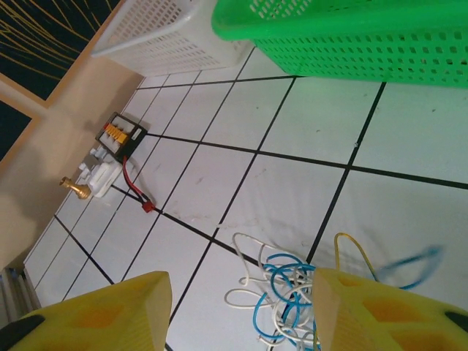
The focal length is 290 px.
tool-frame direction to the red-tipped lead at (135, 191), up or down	down
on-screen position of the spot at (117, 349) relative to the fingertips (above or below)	below
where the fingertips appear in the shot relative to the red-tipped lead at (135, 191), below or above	below
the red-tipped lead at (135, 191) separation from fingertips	32.3 cm
